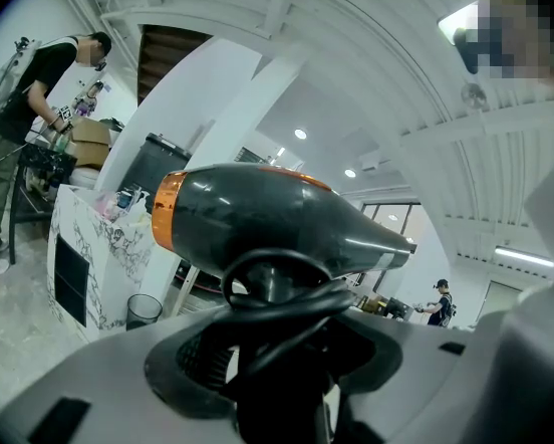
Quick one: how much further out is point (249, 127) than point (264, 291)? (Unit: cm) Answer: 91.4
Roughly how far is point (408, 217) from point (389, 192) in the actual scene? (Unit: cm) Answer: 138.4
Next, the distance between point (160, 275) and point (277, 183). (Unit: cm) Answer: 120.7
